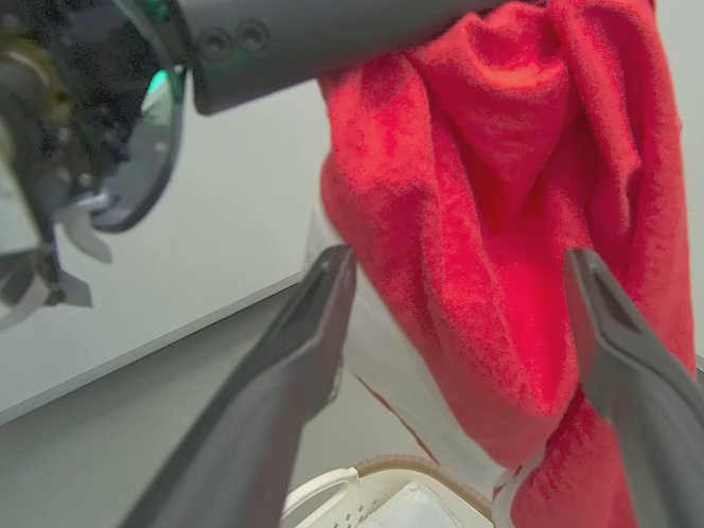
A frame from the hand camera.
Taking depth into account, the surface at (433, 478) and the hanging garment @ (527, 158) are 387 millimetres apart.
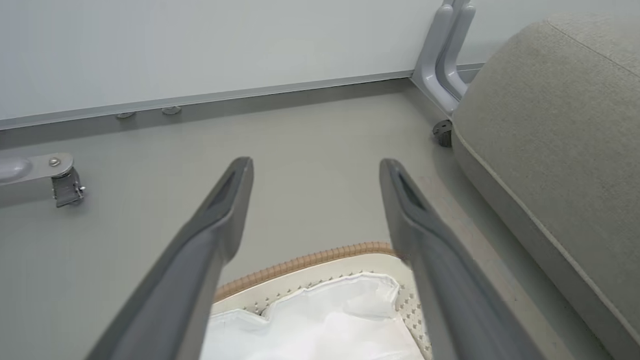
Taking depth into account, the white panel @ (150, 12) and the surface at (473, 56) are 743 millimetres apart.
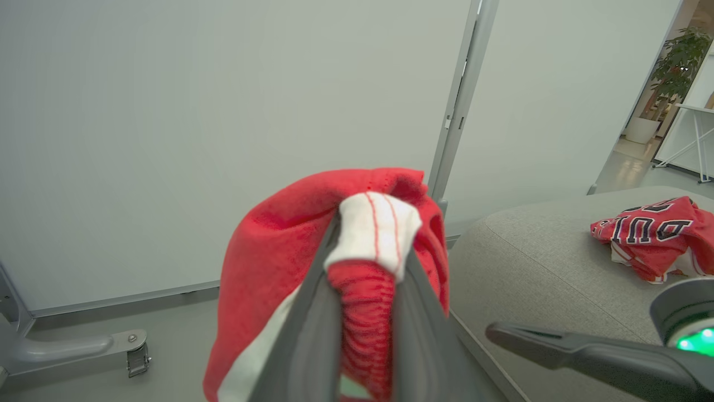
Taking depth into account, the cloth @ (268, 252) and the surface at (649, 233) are 532 millimetres apart.
